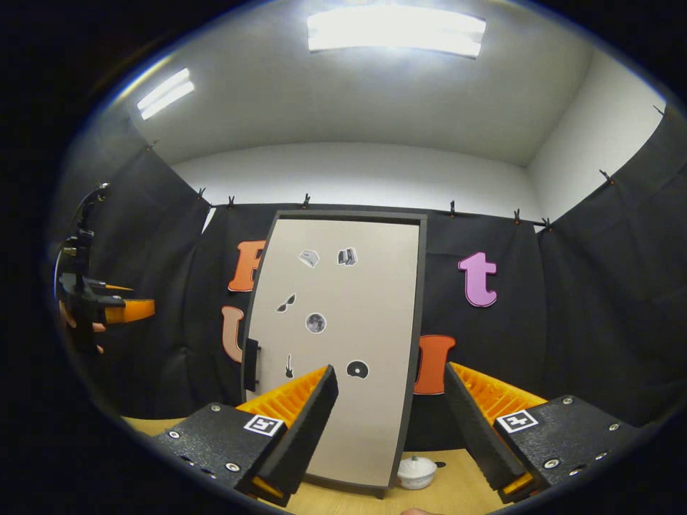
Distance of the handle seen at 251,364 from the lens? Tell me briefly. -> About 1.5 feet from the camera.
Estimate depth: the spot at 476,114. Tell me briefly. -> It's about 4.0 feet away.
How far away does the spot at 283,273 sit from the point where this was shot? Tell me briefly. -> Approximately 1.8 feet.
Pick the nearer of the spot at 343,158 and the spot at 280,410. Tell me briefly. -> The spot at 280,410 is nearer the lens.
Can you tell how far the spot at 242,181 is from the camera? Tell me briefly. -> 5.8 feet, roughly.
